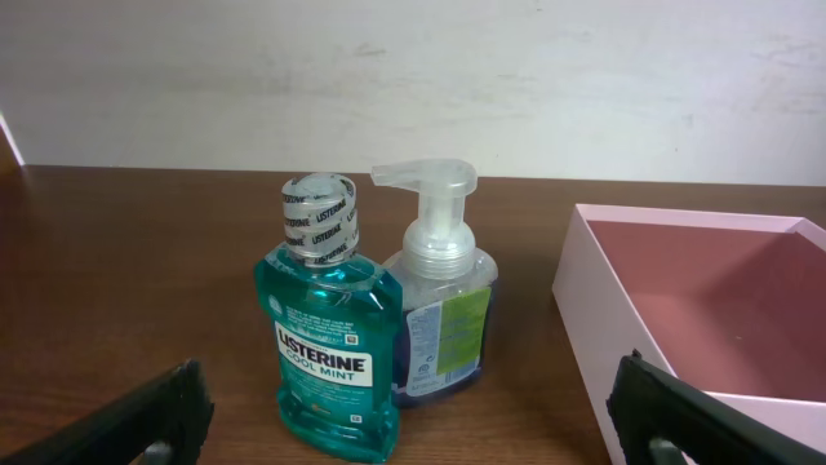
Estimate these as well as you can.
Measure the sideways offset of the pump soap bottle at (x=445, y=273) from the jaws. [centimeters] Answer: right: 1.8 centimeters
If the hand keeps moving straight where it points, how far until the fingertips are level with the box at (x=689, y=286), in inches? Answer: about 10.0 inches
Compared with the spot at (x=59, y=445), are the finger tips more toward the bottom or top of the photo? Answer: top
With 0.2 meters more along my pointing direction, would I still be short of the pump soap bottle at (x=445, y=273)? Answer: no
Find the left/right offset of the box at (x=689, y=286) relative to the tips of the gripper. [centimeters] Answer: right: 25.5 centimeters
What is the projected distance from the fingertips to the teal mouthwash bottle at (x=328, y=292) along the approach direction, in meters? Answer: about 0.085 meters
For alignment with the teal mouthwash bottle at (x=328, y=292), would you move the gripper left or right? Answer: left
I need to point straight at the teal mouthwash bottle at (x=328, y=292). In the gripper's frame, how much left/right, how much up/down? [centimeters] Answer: left: 3.7 centimeters; down: 3.3 centimeters
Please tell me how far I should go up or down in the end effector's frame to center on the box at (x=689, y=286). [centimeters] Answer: down: 14.1 centimeters
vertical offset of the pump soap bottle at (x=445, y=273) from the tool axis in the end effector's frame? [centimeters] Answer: down: 4.9 centimeters
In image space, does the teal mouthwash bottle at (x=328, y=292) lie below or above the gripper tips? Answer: above
